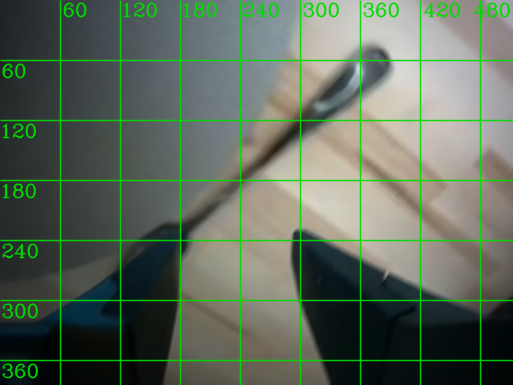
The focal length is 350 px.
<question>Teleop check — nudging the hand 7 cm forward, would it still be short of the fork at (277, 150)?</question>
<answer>Yes.</answer>
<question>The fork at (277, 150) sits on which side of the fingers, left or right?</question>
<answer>Right.</answer>
